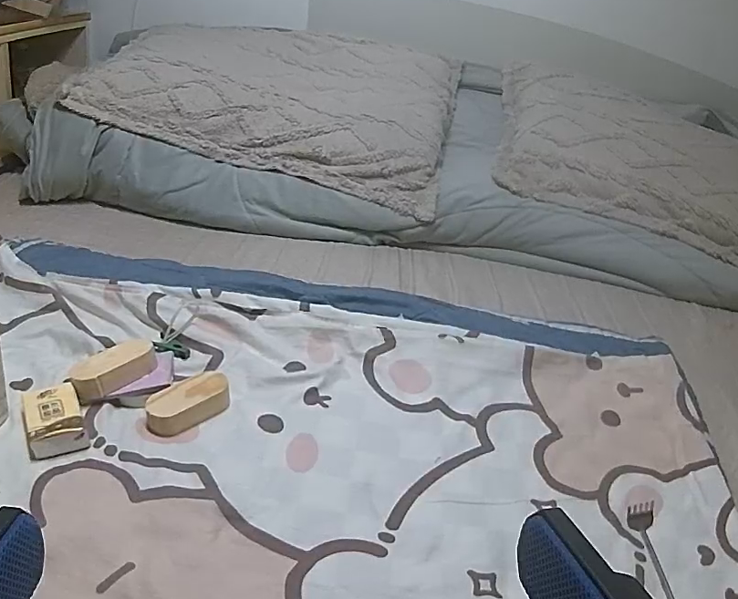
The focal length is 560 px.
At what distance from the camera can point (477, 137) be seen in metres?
1.071

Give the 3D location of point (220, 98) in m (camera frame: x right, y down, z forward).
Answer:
(-0.247, -0.353, 0.913)

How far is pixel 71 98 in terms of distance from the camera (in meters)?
0.844

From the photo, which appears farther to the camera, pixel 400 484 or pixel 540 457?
pixel 540 457

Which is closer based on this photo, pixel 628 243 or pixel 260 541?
pixel 260 541

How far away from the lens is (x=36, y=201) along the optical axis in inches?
33.67

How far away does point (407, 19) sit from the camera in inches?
45.35

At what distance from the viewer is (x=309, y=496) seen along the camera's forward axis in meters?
0.435

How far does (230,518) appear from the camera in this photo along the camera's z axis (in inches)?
15.75

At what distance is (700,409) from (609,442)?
0.187 meters

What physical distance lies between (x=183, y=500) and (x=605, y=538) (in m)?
0.359

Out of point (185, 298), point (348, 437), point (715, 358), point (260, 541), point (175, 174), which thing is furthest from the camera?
point (175, 174)

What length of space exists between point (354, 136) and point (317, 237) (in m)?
0.185

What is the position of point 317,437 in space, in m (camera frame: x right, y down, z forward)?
(-0.045, 0.124, 0.497)

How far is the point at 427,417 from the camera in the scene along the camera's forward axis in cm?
54.2

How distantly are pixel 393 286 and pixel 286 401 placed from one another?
315 mm

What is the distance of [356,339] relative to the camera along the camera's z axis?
24.06 inches

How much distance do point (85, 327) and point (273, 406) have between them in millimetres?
243

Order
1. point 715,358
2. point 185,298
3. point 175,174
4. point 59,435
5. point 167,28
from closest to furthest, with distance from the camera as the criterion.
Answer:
point 59,435 → point 185,298 → point 715,358 → point 175,174 → point 167,28

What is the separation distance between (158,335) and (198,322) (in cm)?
4.8

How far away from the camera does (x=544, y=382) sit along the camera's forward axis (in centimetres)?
61.1

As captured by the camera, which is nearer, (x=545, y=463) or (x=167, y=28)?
(x=545, y=463)

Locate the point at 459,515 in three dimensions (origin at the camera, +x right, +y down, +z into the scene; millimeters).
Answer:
(79, 175, 438)
